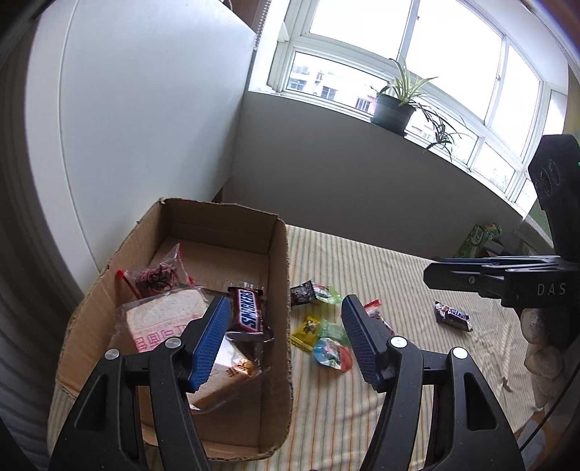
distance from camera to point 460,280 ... 11 cm
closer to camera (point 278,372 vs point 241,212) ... Point 278,372
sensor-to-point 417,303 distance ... 30 cm
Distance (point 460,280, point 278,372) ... 14 cm
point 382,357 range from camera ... 7 cm
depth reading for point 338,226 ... 85 cm
